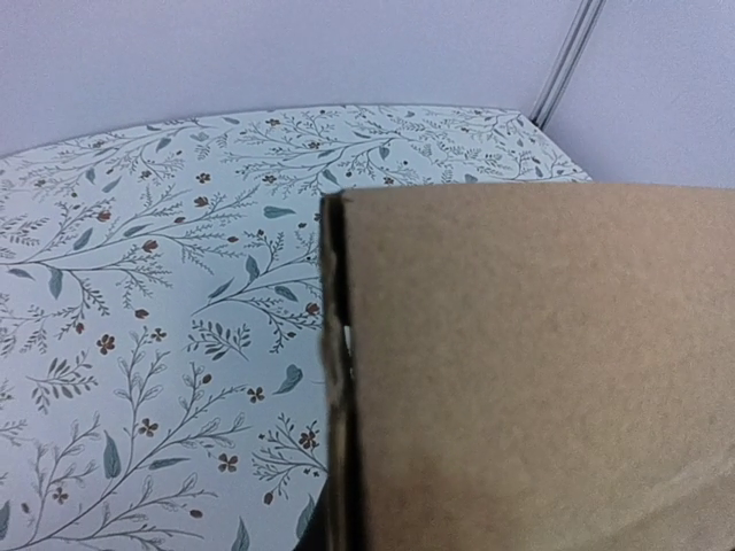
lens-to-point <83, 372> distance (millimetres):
241
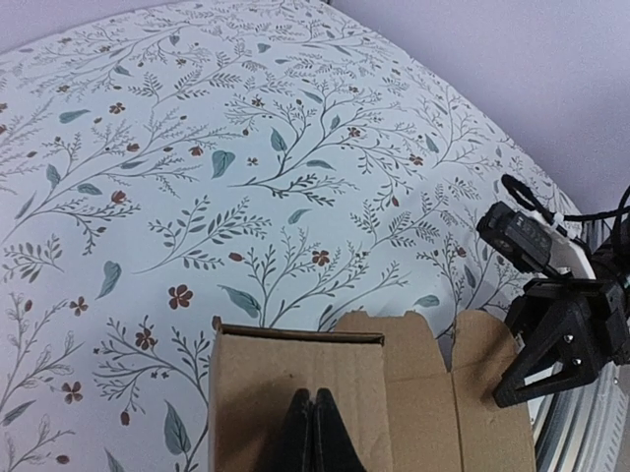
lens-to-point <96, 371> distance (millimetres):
158
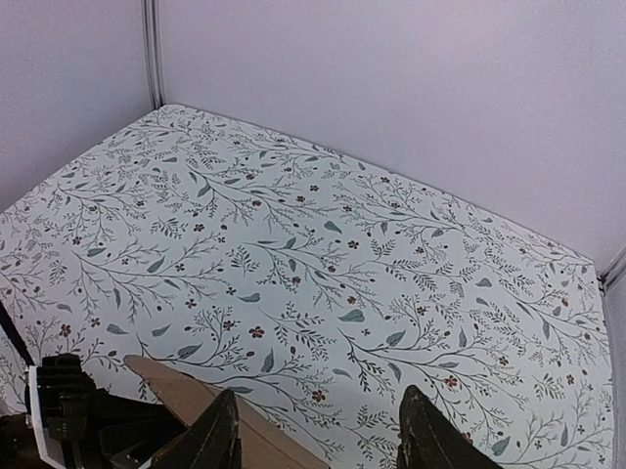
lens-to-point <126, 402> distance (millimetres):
183
